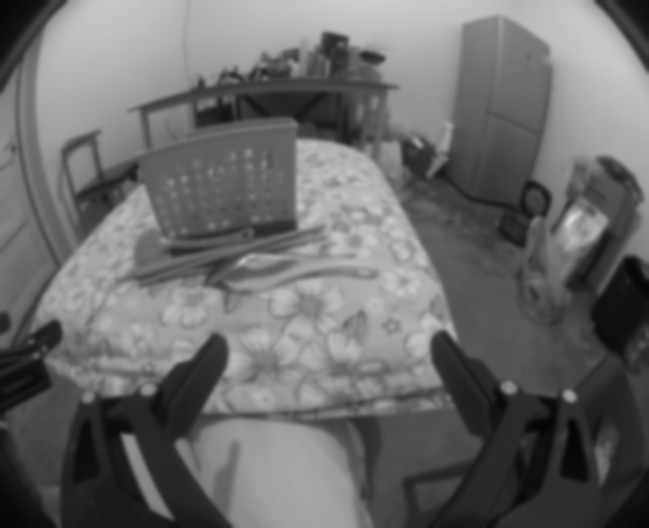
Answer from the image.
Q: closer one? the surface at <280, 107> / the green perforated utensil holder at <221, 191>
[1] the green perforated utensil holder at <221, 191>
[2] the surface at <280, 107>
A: [1]
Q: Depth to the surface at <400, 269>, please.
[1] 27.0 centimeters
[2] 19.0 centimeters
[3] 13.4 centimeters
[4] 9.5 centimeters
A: [1]
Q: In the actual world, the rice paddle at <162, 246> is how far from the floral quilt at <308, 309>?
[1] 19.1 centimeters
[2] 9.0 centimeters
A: [1]
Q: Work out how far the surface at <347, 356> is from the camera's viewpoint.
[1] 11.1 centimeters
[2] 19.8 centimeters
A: [2]
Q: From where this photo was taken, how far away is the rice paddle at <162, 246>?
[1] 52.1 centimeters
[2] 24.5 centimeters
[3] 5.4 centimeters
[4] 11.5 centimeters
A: [2]
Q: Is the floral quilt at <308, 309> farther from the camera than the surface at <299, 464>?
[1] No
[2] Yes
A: [2]
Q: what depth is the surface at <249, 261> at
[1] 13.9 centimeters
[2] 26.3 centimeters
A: [2]
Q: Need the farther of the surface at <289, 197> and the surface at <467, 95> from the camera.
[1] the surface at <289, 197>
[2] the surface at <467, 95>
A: [2]
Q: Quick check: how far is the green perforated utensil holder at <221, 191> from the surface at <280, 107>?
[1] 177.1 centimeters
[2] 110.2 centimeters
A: [1]
